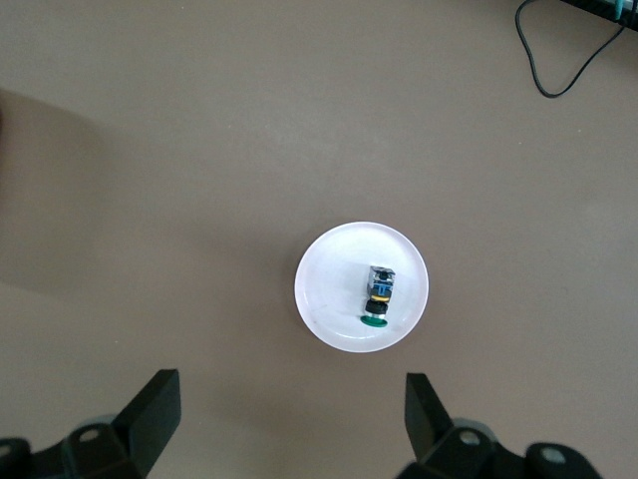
The estimated depth of the surface at x=532, y=358 from the camera is 57.0 cm.
Looking at the surface at x=88, y=456 and the surface at x=253, y=292, the one further back is the surface at x=253, y=292.
The range from the camera to the surface at x=392, y=175 is 53.6 cm.
In this image, the depth of the surface at x=422, y=356 is roughly 56.7 cm.
The z-distance from the camera to the surface at x=133, y=74 is 51.7 cm.
In camera coordinates, the surface at x=288, y=216 has a depth of 54.1 cm.
